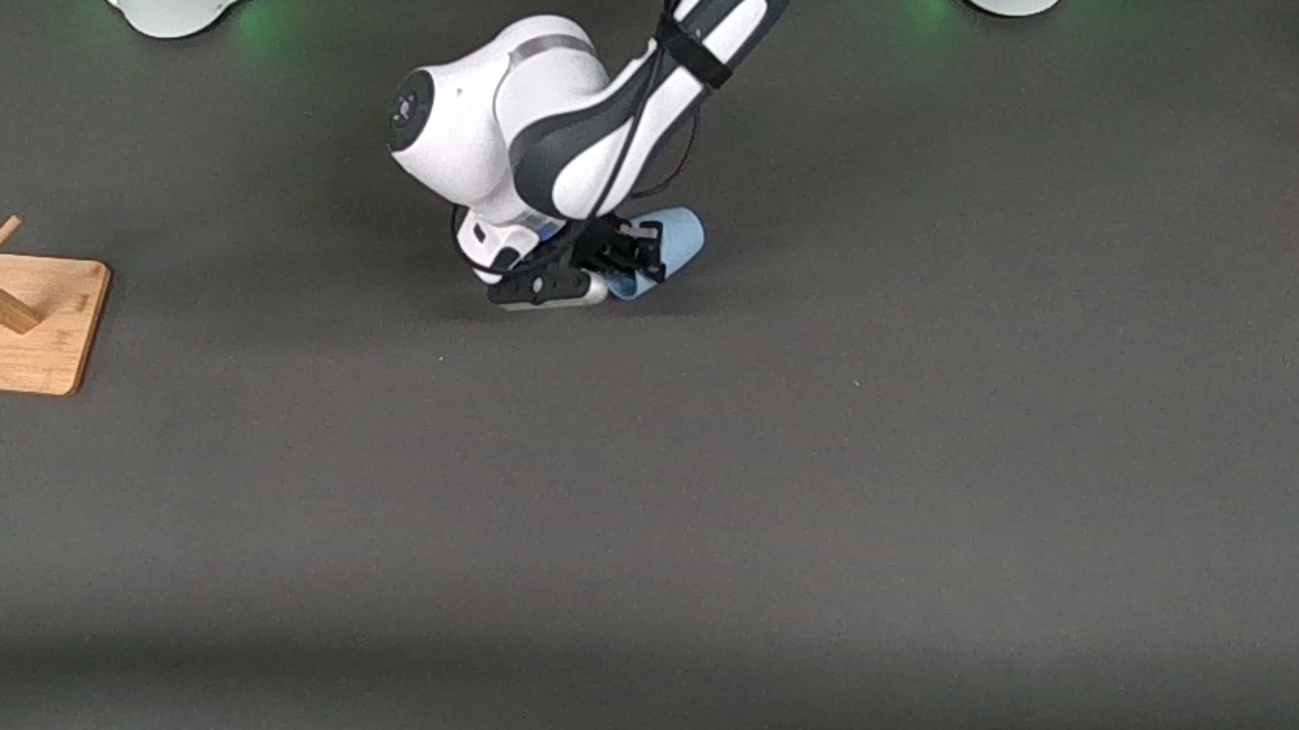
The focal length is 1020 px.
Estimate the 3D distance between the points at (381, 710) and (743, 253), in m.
0.608
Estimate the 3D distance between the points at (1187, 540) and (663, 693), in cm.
53.8
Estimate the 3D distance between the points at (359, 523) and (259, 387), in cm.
19.0
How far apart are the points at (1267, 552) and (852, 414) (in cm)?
41.4
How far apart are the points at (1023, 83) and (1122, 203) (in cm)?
18.0
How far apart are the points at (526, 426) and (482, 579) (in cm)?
16.3
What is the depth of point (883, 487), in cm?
103.6
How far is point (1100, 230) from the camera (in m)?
1.124
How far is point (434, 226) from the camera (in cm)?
116.1
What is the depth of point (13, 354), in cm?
111.2
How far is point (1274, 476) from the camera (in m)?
1.020
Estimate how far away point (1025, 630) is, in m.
0.979
